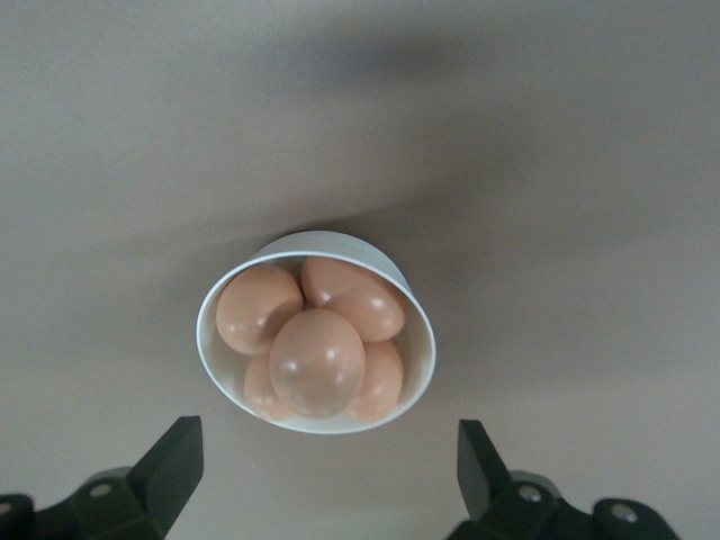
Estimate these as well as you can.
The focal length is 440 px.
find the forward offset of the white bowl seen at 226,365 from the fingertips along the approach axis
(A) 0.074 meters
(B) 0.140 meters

A

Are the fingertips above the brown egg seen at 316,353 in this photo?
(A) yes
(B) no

B

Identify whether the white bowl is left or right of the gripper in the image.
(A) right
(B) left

B

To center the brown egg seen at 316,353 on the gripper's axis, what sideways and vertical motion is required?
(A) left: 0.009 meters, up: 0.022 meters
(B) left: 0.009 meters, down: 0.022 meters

A

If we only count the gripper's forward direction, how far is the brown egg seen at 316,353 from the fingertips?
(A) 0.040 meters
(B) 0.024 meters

B

